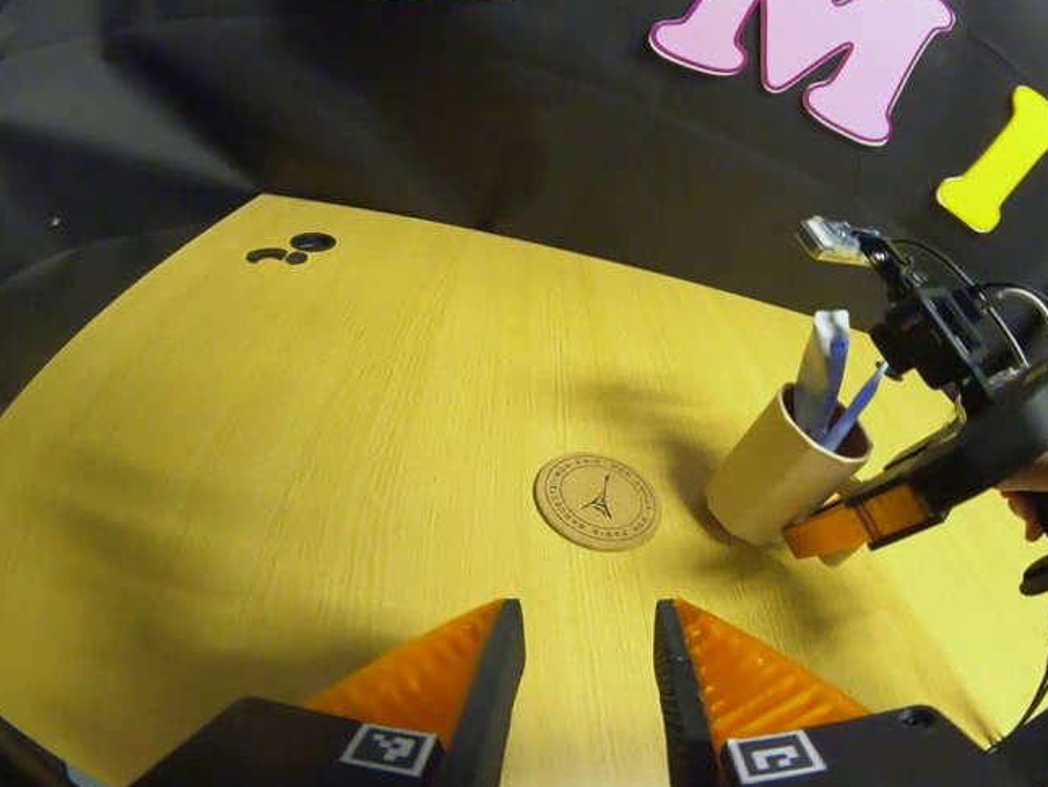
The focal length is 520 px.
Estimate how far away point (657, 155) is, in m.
0.585
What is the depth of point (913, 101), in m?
0.510
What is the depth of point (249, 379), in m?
0.315
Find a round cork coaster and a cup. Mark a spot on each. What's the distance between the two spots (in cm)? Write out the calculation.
Round cork coaster: at (598, 506), depth ≈ 32.8 cm
Cup: at (779, 473), depth ≈ 30.4 cm
Difference in the image plane ≈ 11.5 cm
Depth difference = 32.8 − 30.4 = 2.4 cm
Total distance = √(difference in the image plane² + depth difference²) = √(11.5² + 2.4²) = 11.7 cm
